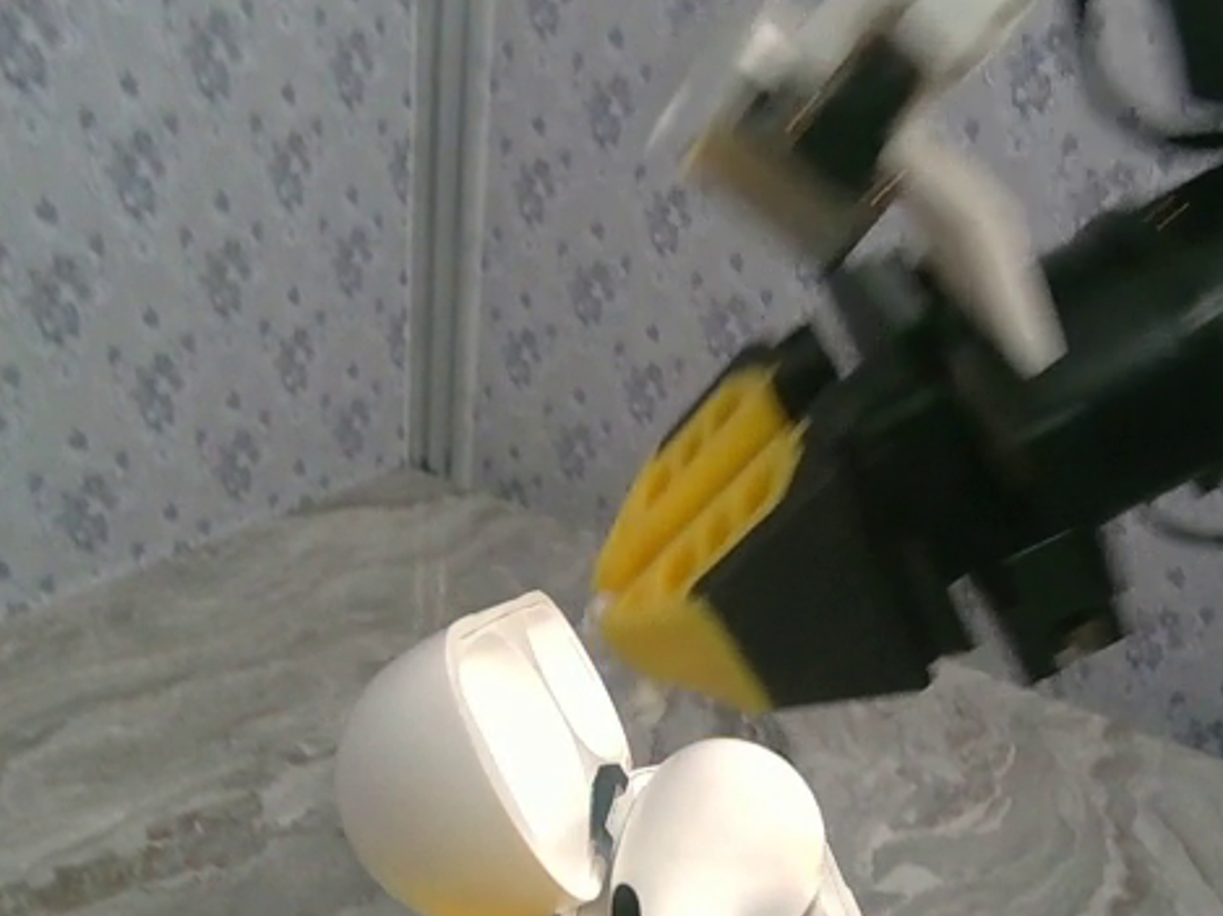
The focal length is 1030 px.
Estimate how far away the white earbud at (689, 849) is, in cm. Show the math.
Real size ≈ 1.5 cm
Edges: (614, 849), (825, 849)
Size in pixels = 825 − 614 = 211 px
Distance from the camera = focal length × real size ÷ size in pixels = 1030 × 1.5 ÷ 211 = 7.3 cm
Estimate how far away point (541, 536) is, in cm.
76.7
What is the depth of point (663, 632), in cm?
20.8
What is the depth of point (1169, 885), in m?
0.52
